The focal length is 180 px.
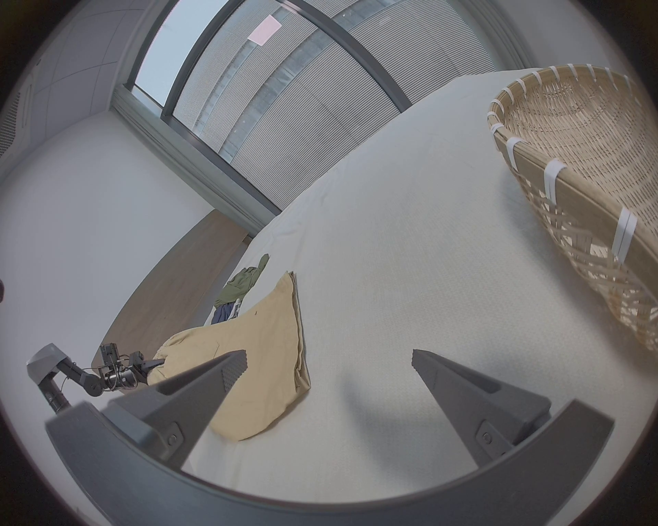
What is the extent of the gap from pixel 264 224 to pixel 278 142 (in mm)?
731

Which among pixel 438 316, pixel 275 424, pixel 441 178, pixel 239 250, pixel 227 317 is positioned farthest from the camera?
pixel 239 250

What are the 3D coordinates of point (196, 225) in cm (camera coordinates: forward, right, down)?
(120.5, -106.0, -31.5)

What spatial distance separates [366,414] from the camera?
10.5 centimetres

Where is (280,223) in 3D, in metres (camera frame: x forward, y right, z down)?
(0.959, -0.263, -0.226)

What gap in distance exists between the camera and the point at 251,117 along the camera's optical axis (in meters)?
1.103

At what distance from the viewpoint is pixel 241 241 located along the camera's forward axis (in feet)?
4.792

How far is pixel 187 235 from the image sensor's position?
1.119 meters

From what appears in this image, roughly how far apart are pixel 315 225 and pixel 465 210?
1.223ft

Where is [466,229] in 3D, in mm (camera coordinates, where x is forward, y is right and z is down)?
(137, 128, -32)

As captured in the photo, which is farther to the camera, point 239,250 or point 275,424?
point 239,250

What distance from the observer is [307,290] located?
0.936 feet

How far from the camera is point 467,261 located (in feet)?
0.396

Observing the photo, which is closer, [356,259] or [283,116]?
[356,259]

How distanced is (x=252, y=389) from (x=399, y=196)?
1.229 ft

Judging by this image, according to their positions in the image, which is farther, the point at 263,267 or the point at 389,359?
the point at 263,267

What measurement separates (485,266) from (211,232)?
160.5 centimetres

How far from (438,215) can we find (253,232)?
65.35 inches

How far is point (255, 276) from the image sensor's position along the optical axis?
23.28 inches

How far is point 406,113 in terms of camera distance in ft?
2.200

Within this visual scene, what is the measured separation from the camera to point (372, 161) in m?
0.491

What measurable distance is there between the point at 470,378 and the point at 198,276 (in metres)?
1.382

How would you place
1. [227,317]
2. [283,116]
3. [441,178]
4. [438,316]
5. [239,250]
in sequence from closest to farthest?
1. [438,316]
2. [441,178]
3. [227,317]
4. [283,116]
5. [239,250]
